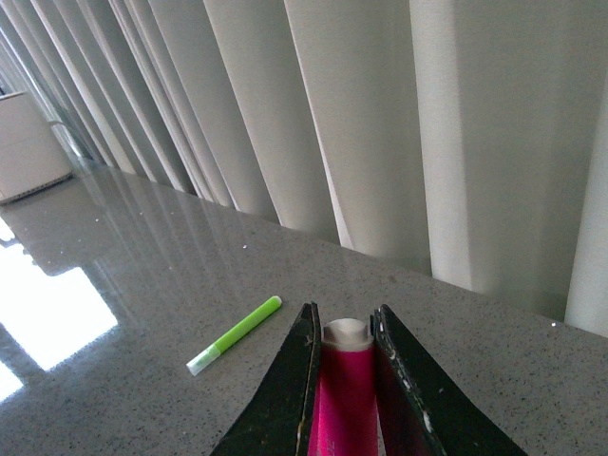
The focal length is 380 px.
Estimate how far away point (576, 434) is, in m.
0.275
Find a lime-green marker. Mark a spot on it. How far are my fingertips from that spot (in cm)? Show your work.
Where the fingertips would meet: at (333, 317), depth ≈ 10.0 cm
Lime-green marker: at (262, 313), depth ≈ 45.1 cm
Ahead = object depth - fingertip depth = 45.1 - 10.0 = 35.1 cm
Right of the fingertips ≈ -5.7 cm
Down from the fingertips ≈ 7.3 cm
Straight-line distance = √(ahead² + right² + down²) = √(35.1² + (-5.7)² + 7.3²) = 36.3 cm
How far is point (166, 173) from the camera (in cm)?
88.0
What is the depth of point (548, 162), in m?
0.347
